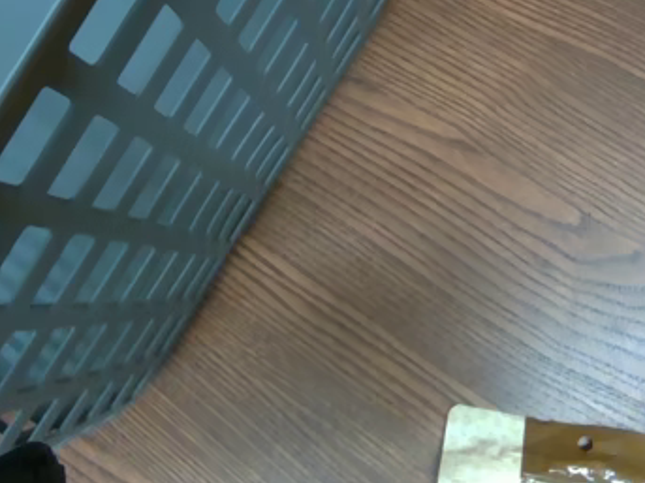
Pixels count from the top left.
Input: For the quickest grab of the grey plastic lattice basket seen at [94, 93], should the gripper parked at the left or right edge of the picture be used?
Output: left
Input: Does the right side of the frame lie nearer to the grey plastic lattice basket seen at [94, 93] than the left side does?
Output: no
